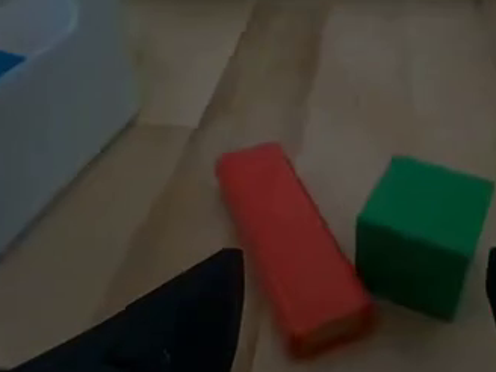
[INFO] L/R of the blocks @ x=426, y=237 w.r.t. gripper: Right
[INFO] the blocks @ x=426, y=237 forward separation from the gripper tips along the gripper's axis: 16 millimeters
